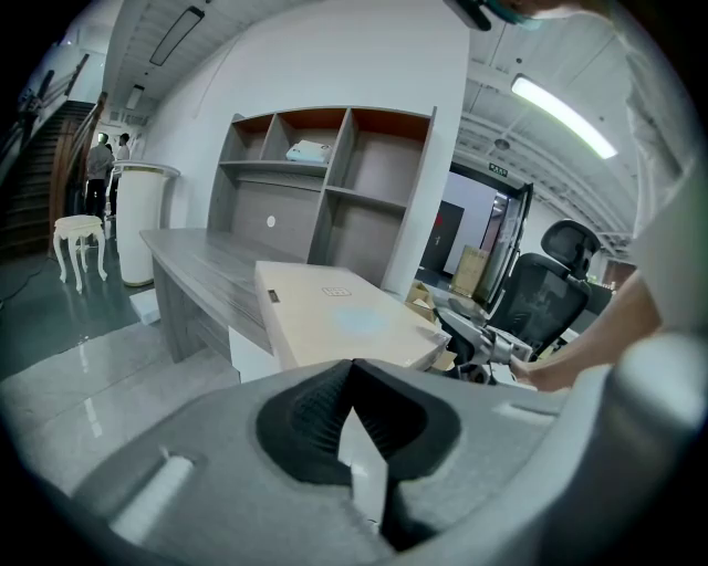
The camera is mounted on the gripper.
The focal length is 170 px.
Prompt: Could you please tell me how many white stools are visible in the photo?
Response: One stool

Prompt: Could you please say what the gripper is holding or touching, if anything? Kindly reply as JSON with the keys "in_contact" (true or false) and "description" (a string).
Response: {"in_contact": true, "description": "a thin, flat, white piece with a pointed end"}

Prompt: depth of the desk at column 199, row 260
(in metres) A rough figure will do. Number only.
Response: 0.36

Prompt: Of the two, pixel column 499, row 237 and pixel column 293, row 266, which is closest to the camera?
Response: pixel column 293, row 266

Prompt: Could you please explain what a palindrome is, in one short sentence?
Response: A palindrome is a word or phrase that reads the same forwards and backwards, such as "level".

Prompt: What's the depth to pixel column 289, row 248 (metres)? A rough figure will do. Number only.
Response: 0.68

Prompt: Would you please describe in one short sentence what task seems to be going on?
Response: Someone seems to be using the gripper to handle a thin white piece near a large box by a desk.

